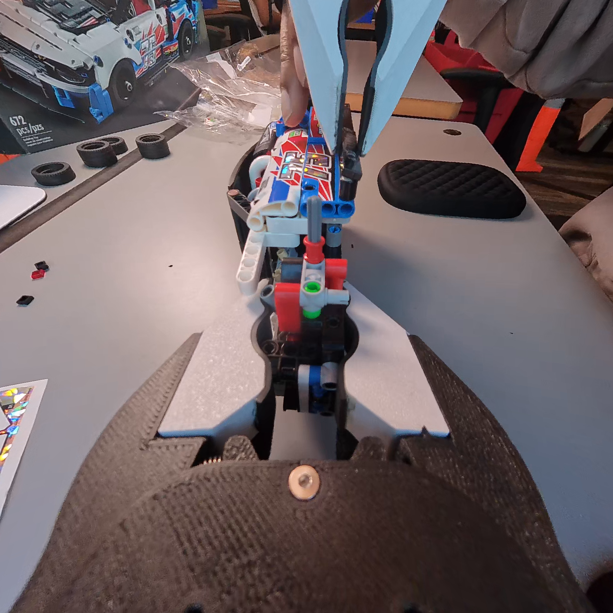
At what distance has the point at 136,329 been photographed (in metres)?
0.201

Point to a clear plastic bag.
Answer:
(229, 96)

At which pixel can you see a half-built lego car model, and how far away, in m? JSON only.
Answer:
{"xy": [298, 185], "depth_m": 0.112}

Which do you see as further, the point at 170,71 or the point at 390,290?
the point at 170,71

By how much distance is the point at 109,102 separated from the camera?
0.439 meters

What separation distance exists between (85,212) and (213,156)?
204mm

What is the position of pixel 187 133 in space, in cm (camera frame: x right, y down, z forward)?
(-21.9, -31.9, 47.5)

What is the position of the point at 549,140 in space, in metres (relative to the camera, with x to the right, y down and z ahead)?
(2.496, -1.703, 2.641)

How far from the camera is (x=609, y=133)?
232.5cm

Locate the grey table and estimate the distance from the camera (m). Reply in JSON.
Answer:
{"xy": [132, 249], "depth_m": 0.263}

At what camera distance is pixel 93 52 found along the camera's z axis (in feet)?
1.296

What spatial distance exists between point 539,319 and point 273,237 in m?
0.248

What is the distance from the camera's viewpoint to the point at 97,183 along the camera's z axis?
347 millimetres

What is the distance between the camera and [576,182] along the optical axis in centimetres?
207.3

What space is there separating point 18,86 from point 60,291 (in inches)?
14.62

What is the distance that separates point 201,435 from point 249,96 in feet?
1.780

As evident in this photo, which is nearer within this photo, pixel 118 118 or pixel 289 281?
pixel 289 281

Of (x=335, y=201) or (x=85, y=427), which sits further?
(x=85, y=427)

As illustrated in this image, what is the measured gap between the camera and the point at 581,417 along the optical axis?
17.0 centimetres

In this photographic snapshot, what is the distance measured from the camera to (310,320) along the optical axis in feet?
0.311
